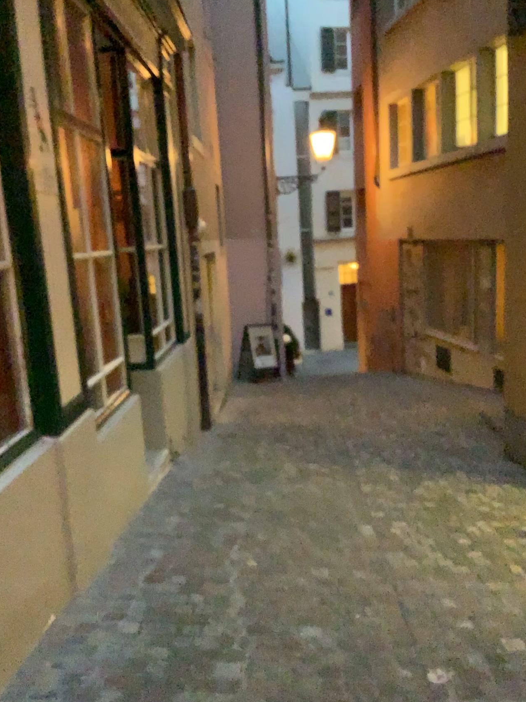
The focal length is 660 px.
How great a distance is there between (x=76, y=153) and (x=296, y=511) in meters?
2.55

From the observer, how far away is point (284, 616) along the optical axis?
2893 mm

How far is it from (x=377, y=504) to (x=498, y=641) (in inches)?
70.8

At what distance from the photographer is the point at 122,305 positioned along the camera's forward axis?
4780mm

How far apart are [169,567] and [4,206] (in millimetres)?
1939

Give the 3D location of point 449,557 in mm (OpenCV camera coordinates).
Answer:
(987, 1098, 3547)

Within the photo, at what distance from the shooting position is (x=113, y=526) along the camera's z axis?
12.9ft

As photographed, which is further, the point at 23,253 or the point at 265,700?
the point at 23,253

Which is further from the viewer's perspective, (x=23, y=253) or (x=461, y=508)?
(x=461, y=508)

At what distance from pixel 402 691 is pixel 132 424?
2.69 meters

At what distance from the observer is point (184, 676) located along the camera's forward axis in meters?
2.42

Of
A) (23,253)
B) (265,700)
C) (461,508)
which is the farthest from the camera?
(461,508)

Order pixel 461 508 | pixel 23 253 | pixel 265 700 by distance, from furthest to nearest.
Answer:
pixel 461 508, pixel 23 253, pixel 265 700

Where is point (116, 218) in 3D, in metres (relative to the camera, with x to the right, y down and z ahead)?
(-1.02, -0.92, 4.59)

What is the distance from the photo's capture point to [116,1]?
4430mm

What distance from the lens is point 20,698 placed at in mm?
2277

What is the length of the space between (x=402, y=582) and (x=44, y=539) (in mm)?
1696

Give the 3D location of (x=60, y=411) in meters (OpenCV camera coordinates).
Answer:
(-0.98, 0.29, 3.19)

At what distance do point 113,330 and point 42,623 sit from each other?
225 centimetres

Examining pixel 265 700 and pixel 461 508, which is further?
pixel 461 508

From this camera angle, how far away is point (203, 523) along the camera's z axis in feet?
13.4

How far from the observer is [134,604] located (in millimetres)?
2992

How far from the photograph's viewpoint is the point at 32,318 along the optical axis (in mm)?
2960
